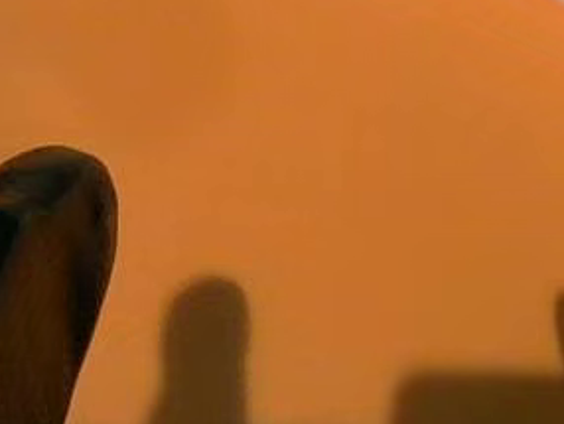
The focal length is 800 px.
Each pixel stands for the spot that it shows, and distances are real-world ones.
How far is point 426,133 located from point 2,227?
0.130 meters

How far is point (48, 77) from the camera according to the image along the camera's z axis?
0.171m

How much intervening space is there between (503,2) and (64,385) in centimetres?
16.4

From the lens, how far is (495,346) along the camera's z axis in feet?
0.536

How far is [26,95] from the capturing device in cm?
16.8

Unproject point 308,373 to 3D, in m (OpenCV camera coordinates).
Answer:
(0.005, 0.030, 0.156)

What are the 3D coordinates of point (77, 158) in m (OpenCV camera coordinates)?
(-0.024, -0.006, 0.094)

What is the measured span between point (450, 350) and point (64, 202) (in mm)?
100

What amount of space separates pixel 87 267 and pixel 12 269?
0.84 inches

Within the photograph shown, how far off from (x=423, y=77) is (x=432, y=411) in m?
0.081

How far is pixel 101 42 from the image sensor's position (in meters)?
0.178

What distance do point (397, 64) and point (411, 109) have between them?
0.52 inches

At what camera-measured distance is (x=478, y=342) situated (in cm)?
16.4

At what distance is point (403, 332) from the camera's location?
0.535 feet

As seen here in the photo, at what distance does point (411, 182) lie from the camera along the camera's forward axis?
181 millimetres

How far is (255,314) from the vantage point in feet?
0.525

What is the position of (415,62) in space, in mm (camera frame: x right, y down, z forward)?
(33, -37, 197)

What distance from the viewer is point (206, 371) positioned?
0.153 meters
